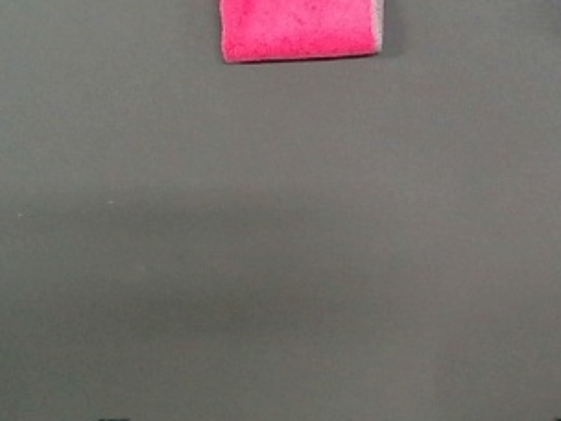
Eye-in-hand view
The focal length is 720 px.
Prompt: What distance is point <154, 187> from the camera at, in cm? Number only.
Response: 60.8

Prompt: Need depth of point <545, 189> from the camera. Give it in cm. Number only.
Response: 55.6

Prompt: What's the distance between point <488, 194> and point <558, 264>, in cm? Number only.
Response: 8.5

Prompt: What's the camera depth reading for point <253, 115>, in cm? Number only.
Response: 57.8

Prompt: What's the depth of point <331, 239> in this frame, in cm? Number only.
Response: 59.6

